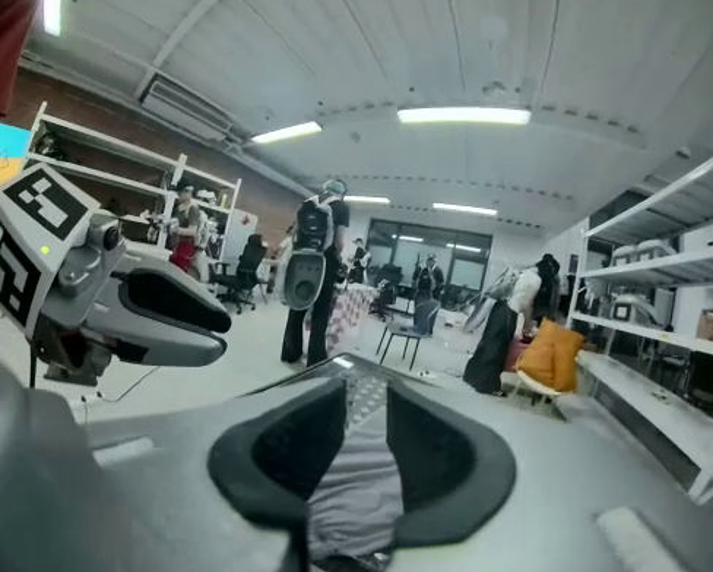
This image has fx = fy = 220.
**Question:** checking depth order, the spot at pixel [520, 158] or the spot at pixel [370, 147] nearer the camera? Tell me briefly.
**Answer:** Closer: the spot at pixel [520, 158]

**Question:** How far is the spot at pixel [365, 351] from me, looking through this camera? Tell me briefly.
**Answer:** Around 2.75 m.

**Question:** Which is the more faraway one, the spot at pixel [211, 231] or the spot at pixel [257, 334]? Answer in a sentence.
**Answer:** The farther one is the spot at pixel [211, 231].

**Question:** Along the viewing direction, how far away is the spot at pixel [532, 405]? Tell me briefly.
**Answer:** Around 1.78 m.

